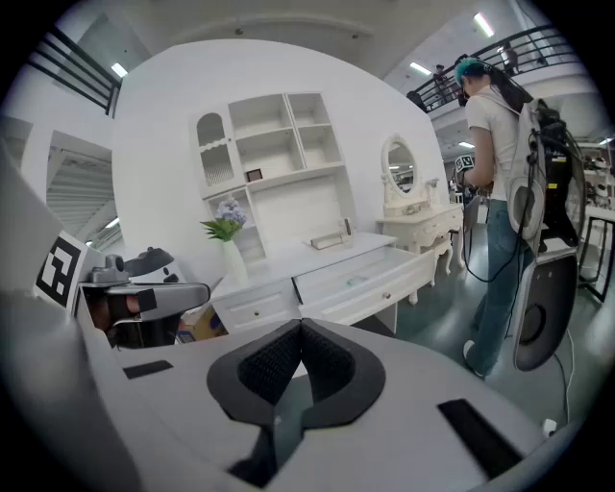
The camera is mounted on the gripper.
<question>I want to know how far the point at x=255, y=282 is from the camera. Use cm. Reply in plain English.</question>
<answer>From the lens, the point at x=255, y=282 is about 62.9 centimeters away.</answer>
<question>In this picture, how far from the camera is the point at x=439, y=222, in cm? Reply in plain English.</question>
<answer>The point at x=439, y=222 appears at a camera distance of 103.8 centimeters.</answer>
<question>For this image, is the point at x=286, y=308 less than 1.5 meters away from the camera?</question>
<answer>yes</answer>
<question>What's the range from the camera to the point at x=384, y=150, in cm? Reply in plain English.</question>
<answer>The estimated depth of the point at x=384, y=150 from the camera is 122.1 centimeters.</answer>
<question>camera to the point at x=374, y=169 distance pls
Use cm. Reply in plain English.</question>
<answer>From where the picture was taken, the point at x=374, y=169 is about 126.8 centimeters away.</answer>
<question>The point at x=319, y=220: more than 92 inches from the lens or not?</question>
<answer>no</answer>
